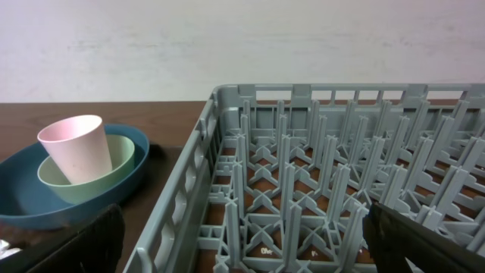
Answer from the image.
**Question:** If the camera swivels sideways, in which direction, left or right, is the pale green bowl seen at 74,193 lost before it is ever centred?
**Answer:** right

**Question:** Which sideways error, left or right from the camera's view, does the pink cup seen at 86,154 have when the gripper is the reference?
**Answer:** left

